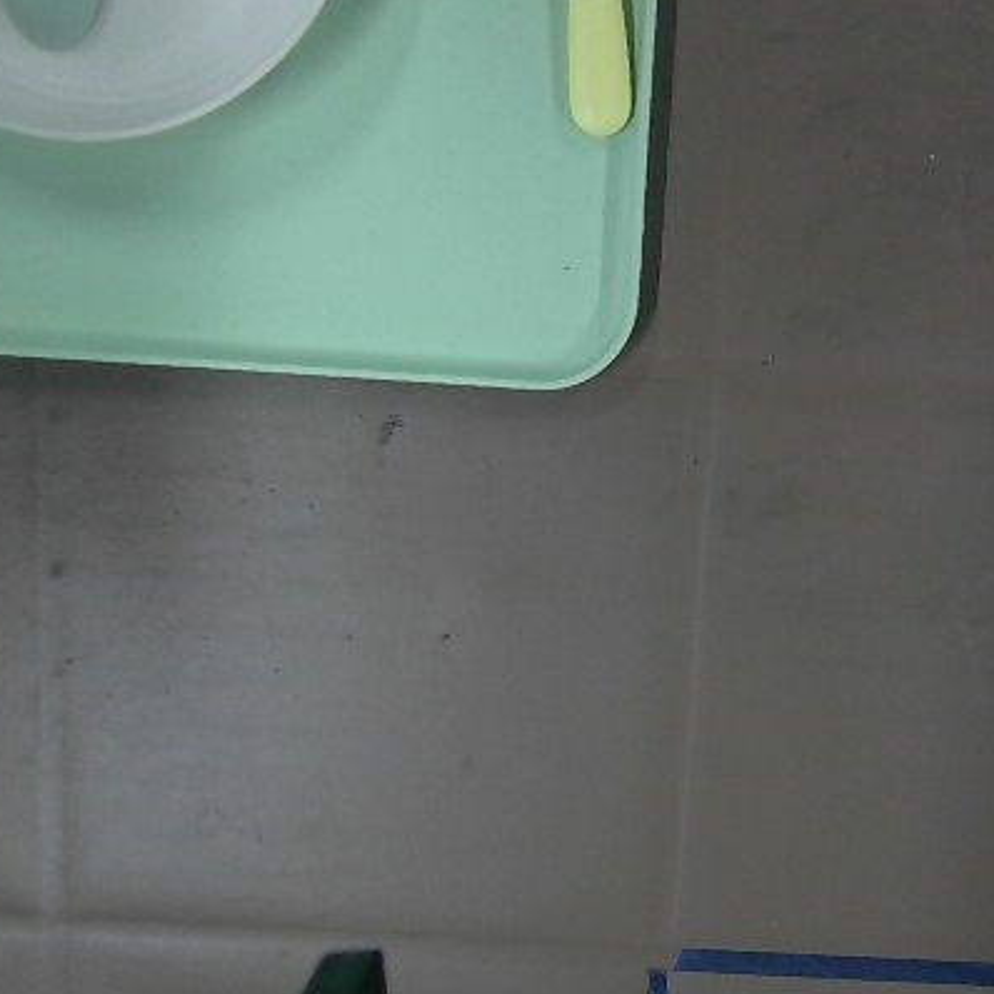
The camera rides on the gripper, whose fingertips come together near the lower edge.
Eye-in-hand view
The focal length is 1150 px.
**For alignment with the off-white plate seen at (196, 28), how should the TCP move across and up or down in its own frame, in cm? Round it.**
It's 17 centimeters left and 22 centimeters up.

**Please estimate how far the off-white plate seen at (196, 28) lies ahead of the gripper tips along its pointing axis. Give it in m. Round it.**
I'd say 0.27 meters.

